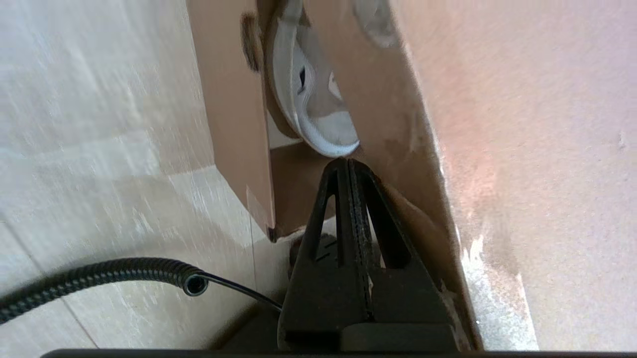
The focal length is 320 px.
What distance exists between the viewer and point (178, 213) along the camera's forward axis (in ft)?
1.230

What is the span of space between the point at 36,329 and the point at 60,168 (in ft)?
0.620

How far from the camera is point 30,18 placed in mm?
225

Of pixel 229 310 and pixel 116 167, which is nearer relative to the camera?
pixel 116 167

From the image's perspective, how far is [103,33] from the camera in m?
0.254

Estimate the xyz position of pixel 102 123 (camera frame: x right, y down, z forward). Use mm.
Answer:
(-193, -53, 284)

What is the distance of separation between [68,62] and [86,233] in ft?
0.546

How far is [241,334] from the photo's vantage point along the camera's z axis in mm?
556

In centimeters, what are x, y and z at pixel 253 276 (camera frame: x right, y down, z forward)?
(-10.6, 15.0, 51.7)

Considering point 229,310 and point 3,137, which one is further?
point 229,310

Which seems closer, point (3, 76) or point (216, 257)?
point (3, 76)

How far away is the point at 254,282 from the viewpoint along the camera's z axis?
0.524 m

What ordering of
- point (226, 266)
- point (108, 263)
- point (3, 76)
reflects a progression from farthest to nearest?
point (226, 266)
point (108, 263)
point (3, 76)

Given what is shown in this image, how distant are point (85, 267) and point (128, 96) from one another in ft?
0.597

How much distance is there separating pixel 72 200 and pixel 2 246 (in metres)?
0.065

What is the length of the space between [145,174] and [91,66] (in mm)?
111

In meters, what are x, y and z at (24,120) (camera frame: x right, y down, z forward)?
(-0.230, -0.050, 0.249)

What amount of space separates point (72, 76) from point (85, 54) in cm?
2.1

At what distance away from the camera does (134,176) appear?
32.4cm

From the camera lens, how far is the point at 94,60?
0.259 m

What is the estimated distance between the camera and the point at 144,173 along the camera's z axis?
0.329 metres

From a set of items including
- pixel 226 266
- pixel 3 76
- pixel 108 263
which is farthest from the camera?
pixel 226 266

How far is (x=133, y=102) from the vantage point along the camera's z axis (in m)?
0.291
